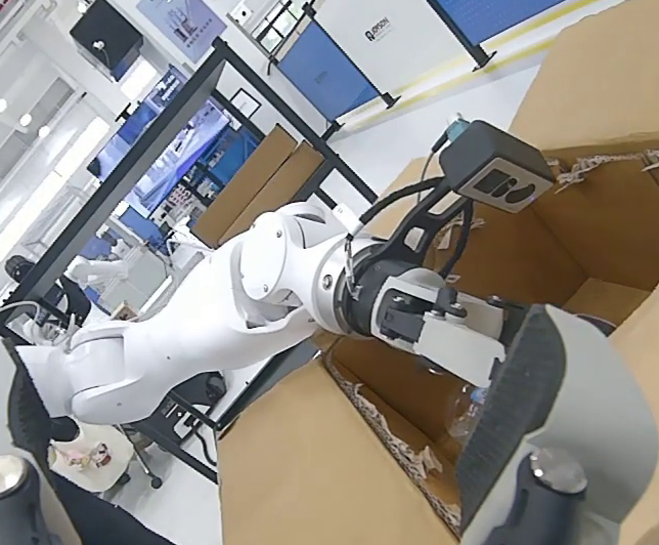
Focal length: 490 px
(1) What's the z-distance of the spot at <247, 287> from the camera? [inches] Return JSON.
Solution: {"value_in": 16.5}
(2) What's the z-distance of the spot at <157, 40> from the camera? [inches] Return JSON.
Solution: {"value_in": 144.5}
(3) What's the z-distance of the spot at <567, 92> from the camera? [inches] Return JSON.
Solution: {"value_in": 15.6}
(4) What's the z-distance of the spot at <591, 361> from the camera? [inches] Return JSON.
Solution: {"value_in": 3.4}
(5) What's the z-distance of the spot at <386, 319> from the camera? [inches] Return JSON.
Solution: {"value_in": 12.0}
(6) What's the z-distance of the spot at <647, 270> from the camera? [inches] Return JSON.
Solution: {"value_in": 16.6}
